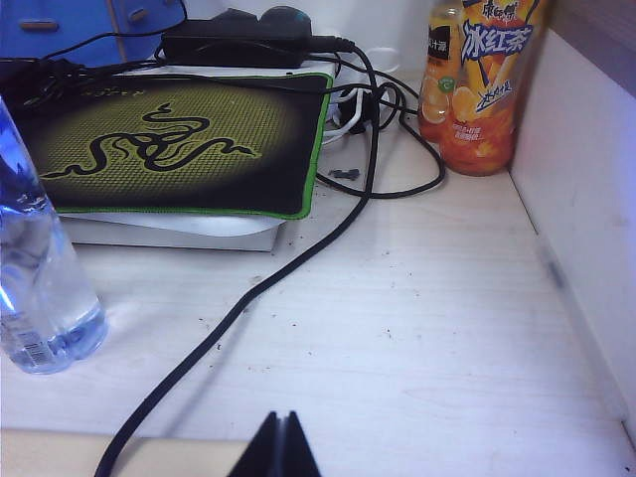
How far are the gripper fingertips from the bottle located at (40, 288), in millimeters?
=> 193 millimetres away.
